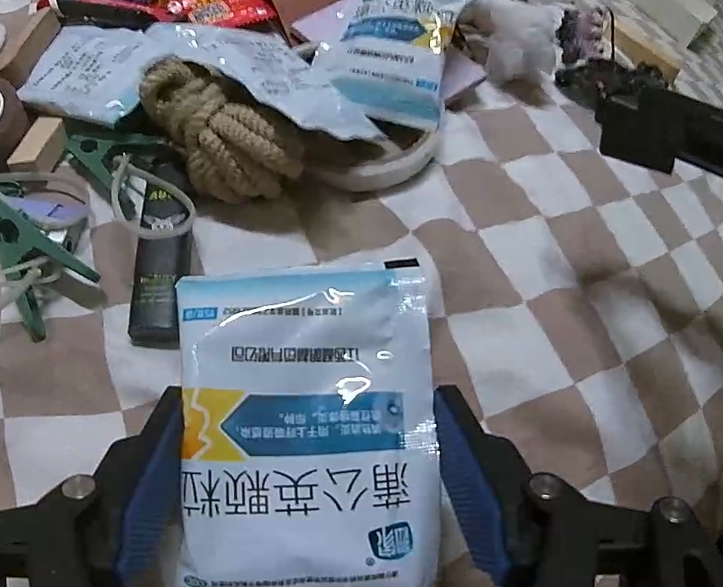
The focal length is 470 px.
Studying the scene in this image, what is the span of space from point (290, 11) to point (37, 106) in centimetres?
15.2

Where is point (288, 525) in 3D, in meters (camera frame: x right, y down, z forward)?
(-0.016, 0.055, 0.099)

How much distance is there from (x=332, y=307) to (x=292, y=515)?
0.175 feet

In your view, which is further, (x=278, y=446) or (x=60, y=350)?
(x=60, y=350)

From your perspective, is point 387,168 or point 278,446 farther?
point 387,168

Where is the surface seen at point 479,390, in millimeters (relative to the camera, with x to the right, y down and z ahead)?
(40, 33, 152)

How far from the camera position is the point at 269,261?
162mm

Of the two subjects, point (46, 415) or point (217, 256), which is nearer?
point (46, 415)

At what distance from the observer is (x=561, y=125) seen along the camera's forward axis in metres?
0.250

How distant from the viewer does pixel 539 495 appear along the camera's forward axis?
0.077m

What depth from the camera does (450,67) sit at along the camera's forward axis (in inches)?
8.86

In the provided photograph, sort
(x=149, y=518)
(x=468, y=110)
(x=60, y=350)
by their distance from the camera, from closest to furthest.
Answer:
(x=149, y=518), (x=60, y=350), (x=468, y=110)

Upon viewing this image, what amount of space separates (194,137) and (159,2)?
152 mm

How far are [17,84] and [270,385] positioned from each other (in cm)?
18.8

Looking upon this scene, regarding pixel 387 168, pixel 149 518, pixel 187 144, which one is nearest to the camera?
pixel 149 518

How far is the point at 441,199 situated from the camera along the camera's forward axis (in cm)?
19.6

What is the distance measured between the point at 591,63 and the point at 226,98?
238mm

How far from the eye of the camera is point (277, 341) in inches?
4.51

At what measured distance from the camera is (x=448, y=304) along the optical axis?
0.163 metres

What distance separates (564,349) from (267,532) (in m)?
0.129

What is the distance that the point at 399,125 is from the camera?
0.202m

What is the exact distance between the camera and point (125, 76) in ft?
0.542

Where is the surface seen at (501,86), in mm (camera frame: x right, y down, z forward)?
(87, -123, 253)
